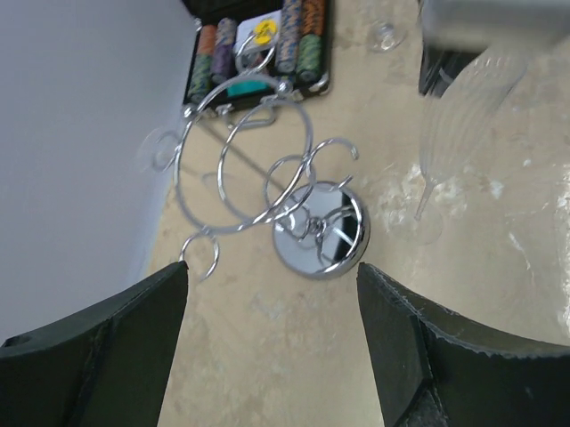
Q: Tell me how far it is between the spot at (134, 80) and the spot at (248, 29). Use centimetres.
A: 24
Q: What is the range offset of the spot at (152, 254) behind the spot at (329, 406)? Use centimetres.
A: 21
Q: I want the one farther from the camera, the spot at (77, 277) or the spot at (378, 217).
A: spot at (77, 277)
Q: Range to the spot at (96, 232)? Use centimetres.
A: 60
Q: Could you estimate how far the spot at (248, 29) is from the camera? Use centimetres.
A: 66
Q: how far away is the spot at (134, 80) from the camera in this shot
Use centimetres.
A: 65
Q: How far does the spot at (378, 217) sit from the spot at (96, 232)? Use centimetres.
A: 47
